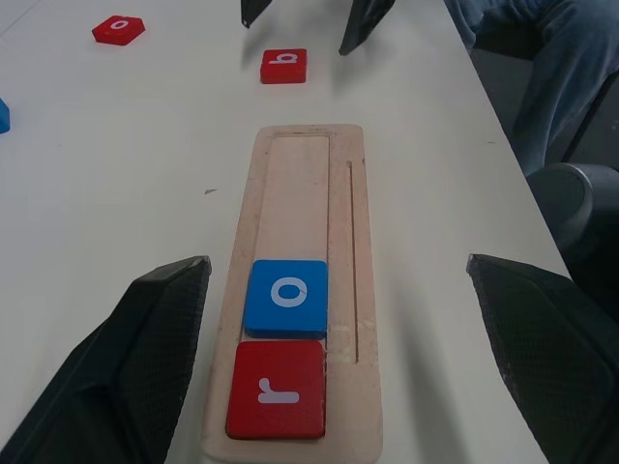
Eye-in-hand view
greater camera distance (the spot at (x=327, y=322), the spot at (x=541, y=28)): spot at (x=541, y=28)
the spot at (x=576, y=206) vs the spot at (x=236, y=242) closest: spot at (x=236, y=242)
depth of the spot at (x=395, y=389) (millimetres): 136
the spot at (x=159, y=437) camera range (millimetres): 70
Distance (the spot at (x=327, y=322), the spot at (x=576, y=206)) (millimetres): 285
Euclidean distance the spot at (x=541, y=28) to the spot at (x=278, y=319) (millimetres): 1232
